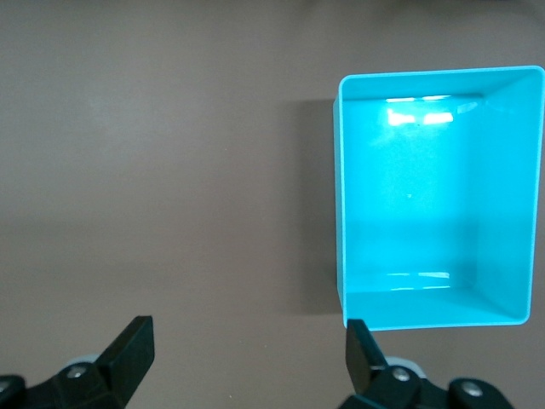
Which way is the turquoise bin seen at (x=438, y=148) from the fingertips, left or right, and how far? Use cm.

It's 25.8 centimetres to the right.

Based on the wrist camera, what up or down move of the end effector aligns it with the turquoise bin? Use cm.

Around 10.6 centimetres up, I think.

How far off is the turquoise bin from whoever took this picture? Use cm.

I'd estimate 48.9 centimetres.

